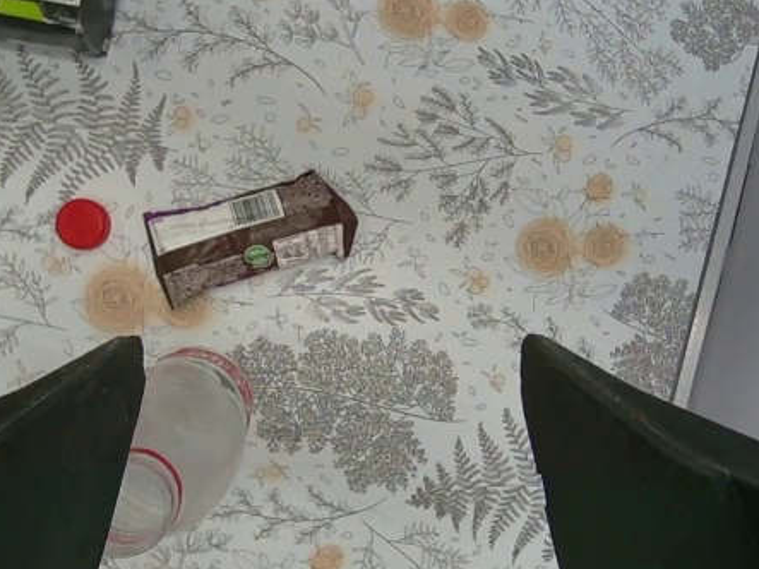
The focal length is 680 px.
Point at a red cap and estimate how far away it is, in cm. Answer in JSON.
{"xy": [83, 223], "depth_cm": 41.3}
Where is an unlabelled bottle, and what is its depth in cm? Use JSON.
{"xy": [173, 412], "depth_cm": 23.9}
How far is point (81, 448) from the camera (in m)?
0.12
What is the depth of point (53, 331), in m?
0.42
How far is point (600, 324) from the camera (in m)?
0.45
